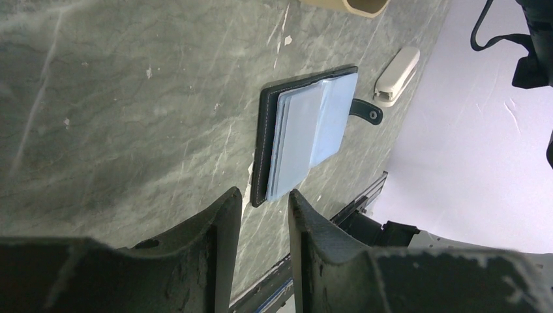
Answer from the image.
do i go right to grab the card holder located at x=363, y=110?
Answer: yep
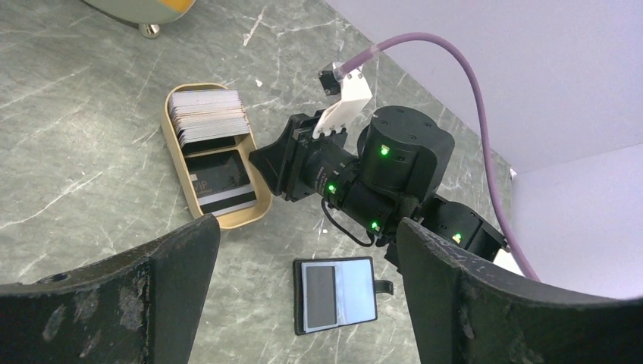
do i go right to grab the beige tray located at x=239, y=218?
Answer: nope
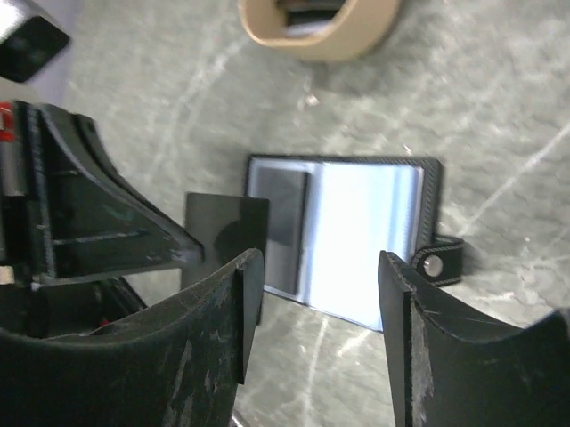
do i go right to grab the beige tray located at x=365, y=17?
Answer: yep
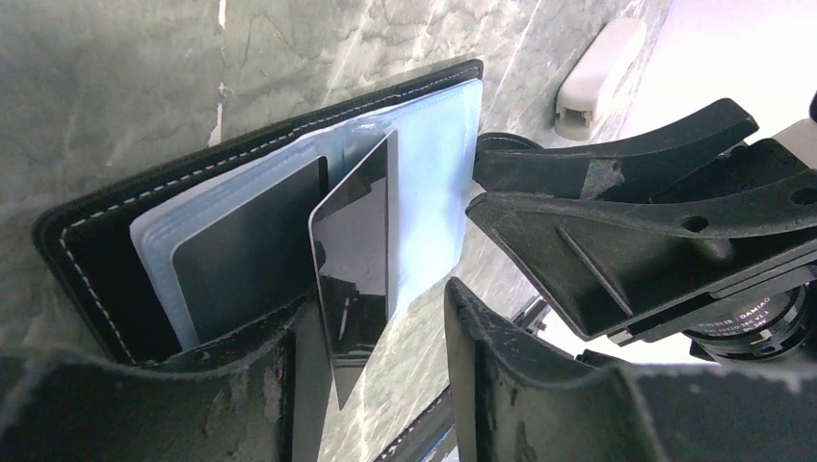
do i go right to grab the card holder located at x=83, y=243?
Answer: nope
